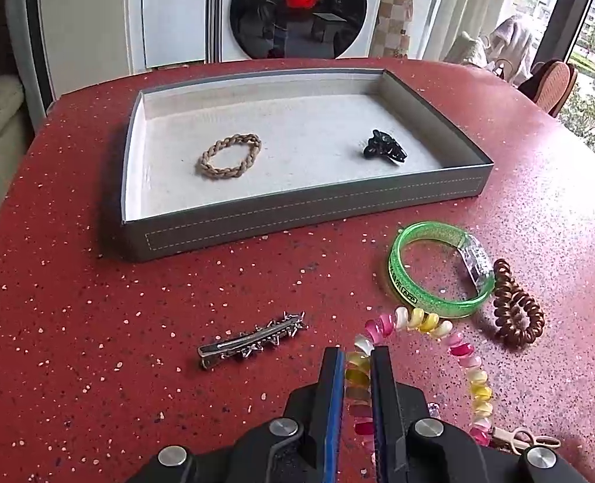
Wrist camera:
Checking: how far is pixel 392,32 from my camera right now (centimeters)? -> 127.9 cm
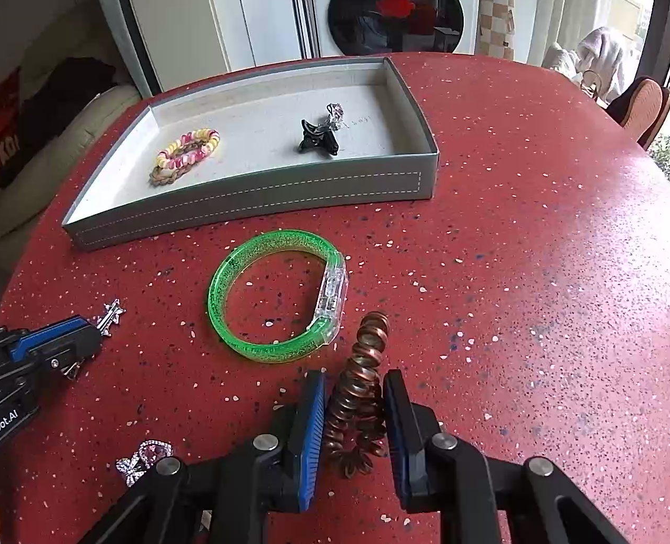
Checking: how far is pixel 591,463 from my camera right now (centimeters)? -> 9.7 cm
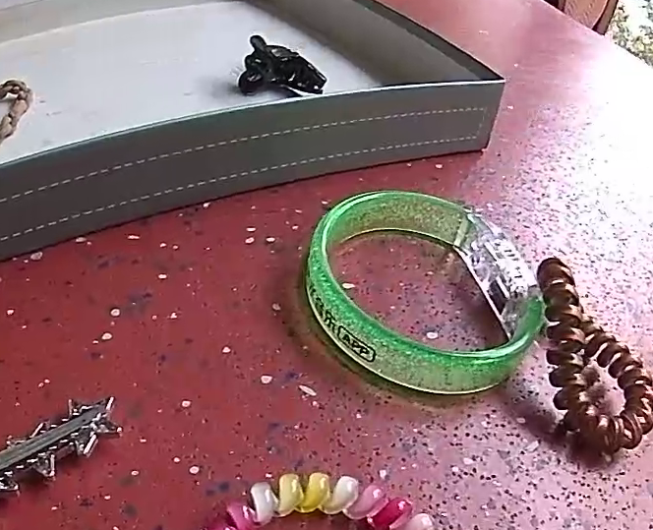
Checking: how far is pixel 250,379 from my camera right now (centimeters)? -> 15.7 cm
